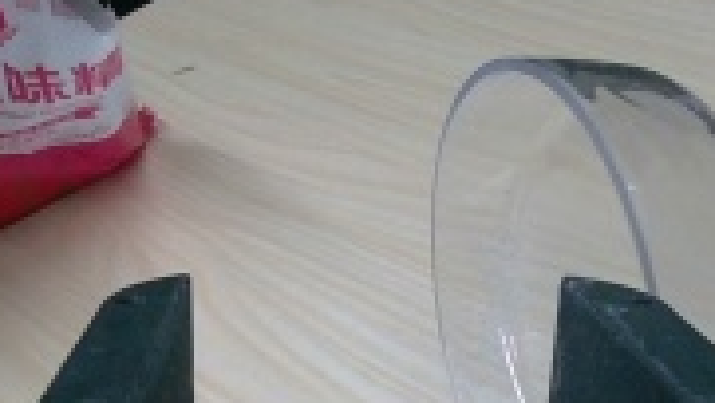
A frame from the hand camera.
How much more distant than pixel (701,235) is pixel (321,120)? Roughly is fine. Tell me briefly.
Approximately 36 centimeters.
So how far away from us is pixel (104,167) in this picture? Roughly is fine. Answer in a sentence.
The depth is 45 centimeters.
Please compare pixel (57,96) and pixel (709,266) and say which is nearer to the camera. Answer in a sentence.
Pixel (709,266) is closest.
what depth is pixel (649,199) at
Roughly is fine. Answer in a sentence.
Its depth is about 10 centimeters.
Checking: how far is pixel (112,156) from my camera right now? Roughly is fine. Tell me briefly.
Estimated at 44 centimeters.
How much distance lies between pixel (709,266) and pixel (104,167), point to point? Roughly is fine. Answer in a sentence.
That's roughly 39 centimeters.
